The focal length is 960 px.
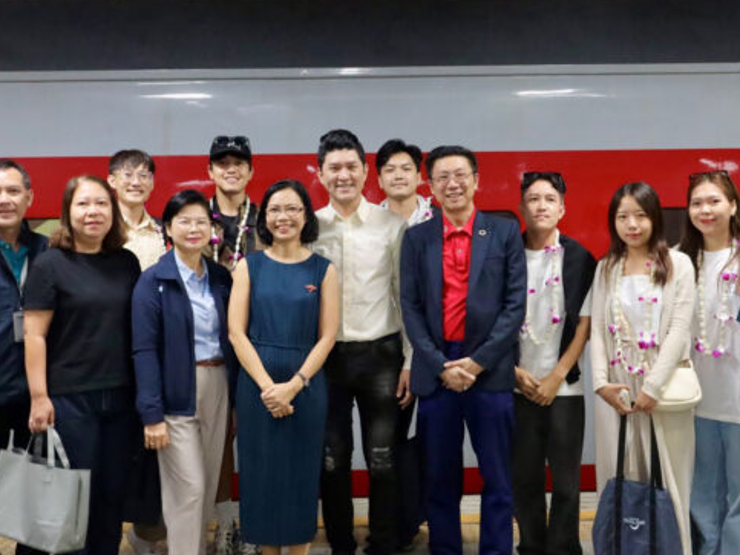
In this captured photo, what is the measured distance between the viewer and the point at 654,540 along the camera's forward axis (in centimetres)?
399

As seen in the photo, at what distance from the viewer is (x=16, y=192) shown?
405 centimetres

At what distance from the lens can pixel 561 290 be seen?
4.26 metres

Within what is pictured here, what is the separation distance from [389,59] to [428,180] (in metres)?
1.00

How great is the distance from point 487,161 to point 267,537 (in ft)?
8.14

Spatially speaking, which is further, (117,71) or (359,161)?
(117,71)

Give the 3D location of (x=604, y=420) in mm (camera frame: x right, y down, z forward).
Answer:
(1033, 631, 4202)

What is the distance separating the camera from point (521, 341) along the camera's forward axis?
4308mm

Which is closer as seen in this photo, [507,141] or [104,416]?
[104,416]

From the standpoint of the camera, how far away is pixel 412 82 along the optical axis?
544cm

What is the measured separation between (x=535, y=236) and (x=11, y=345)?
7.54 feet

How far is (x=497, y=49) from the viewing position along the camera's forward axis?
549 cm

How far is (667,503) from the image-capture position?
3985 mm

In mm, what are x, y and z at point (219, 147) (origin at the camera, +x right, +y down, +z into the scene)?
(-711, -614, 4567)

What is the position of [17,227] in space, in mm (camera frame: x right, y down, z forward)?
(-1508, -213, 4135)

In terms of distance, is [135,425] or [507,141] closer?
[135,425]

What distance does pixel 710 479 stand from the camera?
4239 mm

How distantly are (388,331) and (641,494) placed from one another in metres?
1.28

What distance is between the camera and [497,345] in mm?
4060

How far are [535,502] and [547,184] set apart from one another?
145cm

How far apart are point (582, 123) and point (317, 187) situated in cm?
155
